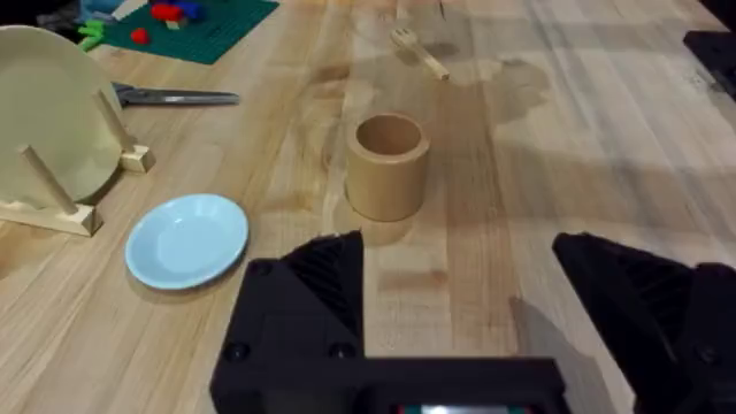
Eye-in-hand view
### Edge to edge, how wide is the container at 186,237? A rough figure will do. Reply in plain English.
The breadth of the container at 186,237 is about 8 cm.

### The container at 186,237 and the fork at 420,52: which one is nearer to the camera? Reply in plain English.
When the container at 186,237 and the fork at 420,52 are compared by distance to the camera, the closer is the container.

